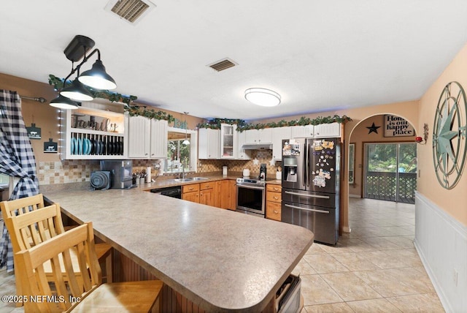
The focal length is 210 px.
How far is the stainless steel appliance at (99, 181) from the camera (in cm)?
292.4
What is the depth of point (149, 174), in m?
3.791
